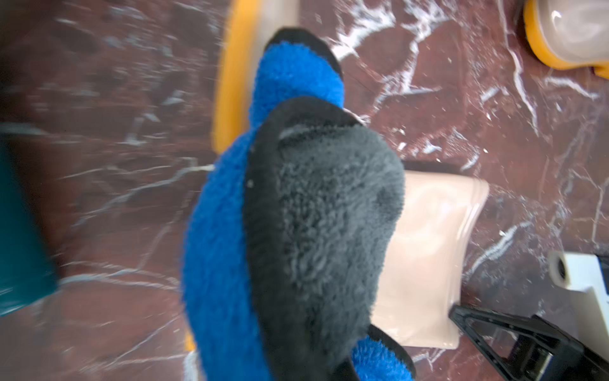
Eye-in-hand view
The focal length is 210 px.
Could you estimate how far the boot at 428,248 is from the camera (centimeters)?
~23.4 cm

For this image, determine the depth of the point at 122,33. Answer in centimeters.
~16.2 cm

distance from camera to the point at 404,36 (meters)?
~0.231 m

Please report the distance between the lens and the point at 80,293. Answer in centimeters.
~15.5 cm

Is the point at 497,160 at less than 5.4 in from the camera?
no

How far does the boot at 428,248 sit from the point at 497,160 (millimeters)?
~148 mm

